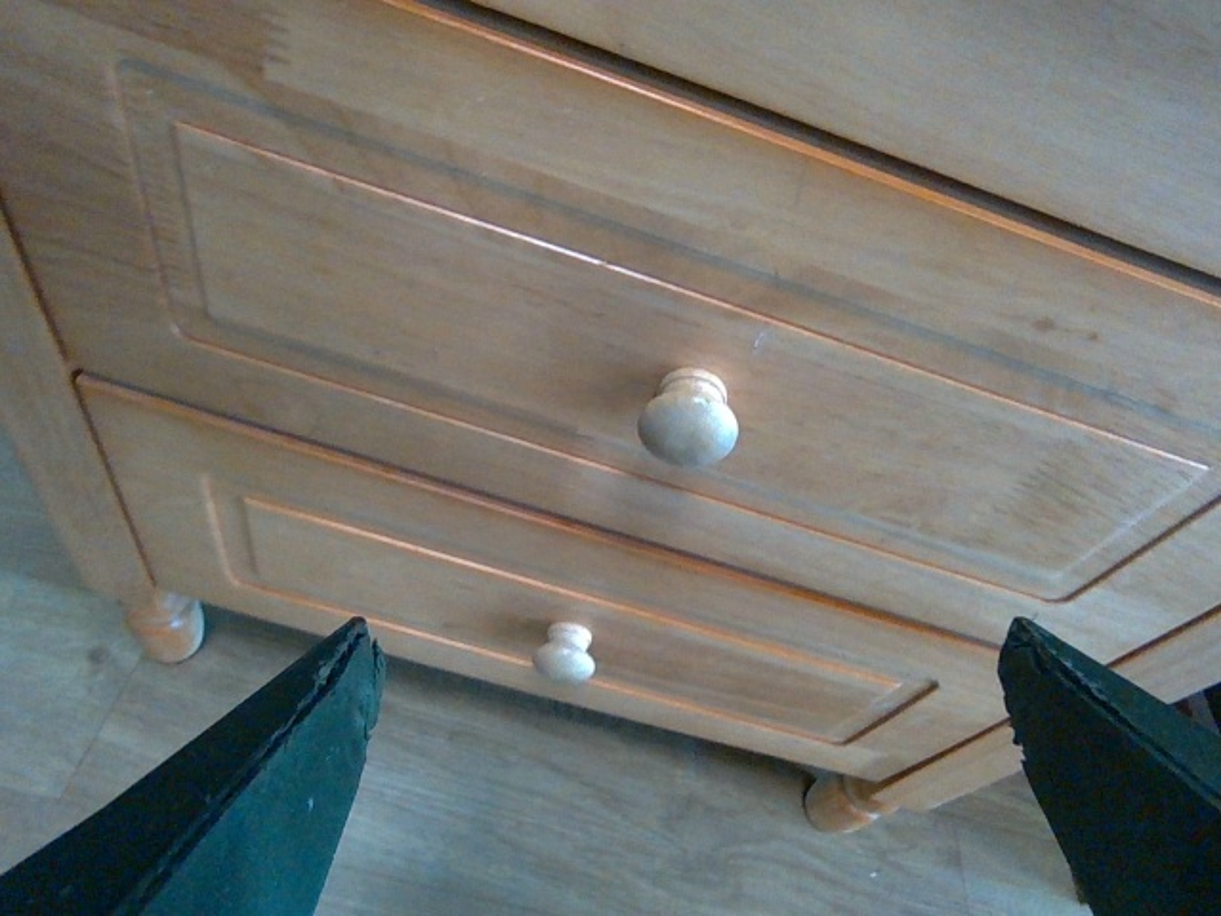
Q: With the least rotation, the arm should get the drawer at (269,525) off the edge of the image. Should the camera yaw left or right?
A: right
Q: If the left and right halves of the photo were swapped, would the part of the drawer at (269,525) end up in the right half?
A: yes
